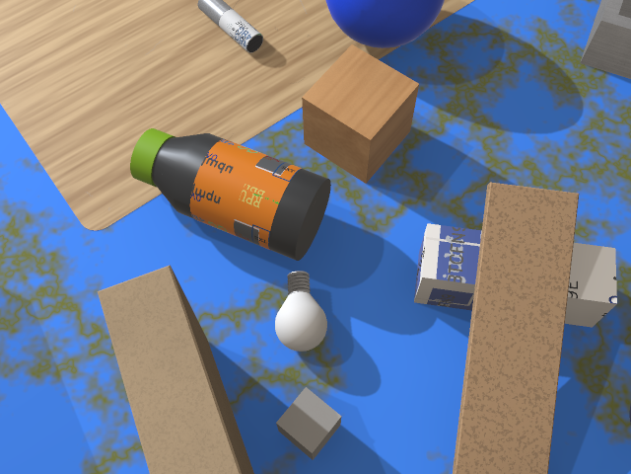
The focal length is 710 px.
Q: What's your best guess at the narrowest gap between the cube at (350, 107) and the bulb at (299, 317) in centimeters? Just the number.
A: 7.1
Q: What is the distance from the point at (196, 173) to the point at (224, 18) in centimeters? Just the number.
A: 13.7
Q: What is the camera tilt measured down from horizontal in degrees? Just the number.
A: 64
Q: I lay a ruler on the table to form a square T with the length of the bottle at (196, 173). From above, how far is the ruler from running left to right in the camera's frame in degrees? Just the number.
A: 65
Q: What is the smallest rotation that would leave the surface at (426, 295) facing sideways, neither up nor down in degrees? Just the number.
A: 0
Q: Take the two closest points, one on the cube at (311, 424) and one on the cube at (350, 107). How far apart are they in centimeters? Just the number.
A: 12.9
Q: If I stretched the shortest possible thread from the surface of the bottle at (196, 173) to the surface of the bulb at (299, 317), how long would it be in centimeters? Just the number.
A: 0.6
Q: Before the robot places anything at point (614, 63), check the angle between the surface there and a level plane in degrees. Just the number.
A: 90
